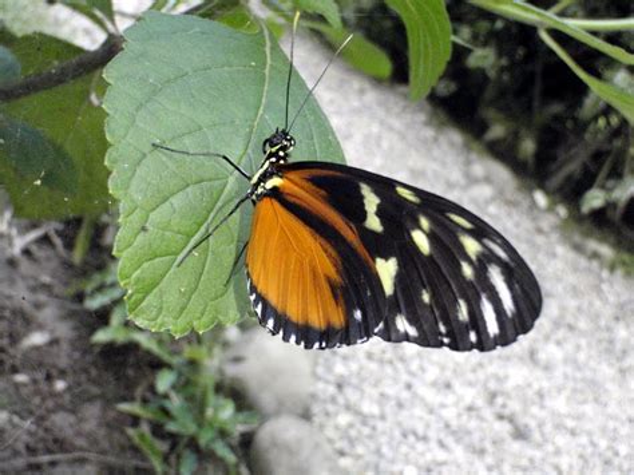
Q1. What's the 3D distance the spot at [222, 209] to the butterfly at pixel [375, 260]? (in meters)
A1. 0.049 m

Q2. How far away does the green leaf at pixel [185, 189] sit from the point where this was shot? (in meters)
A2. 0.164 m

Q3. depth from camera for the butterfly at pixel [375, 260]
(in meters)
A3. 0.210 m

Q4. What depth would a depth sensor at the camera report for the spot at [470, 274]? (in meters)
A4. 0.208 m

